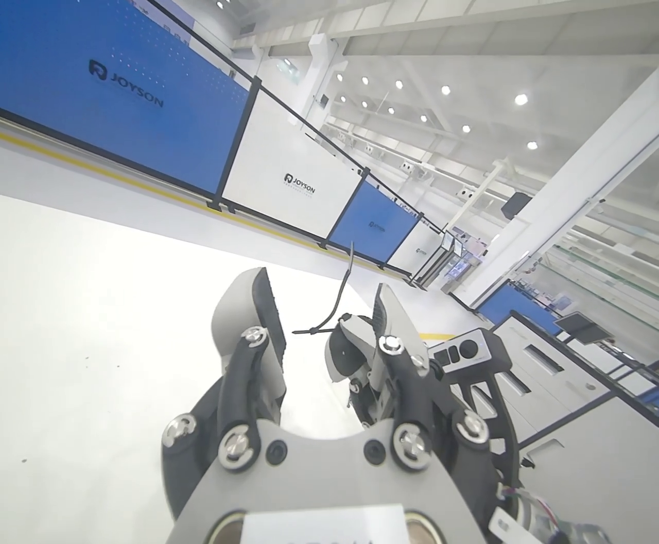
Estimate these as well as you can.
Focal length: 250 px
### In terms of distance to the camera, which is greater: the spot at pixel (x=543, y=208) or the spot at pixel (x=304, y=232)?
the spot at pixel (x=543, y=208)

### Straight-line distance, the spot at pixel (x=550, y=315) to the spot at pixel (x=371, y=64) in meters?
about 6.75 metres

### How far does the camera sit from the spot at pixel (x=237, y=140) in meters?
about 1.93 metres

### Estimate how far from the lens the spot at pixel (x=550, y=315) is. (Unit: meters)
about 3.55 metres

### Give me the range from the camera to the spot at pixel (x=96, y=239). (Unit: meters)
about 0.36 metres

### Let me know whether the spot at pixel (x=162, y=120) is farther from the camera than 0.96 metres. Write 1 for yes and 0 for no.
1

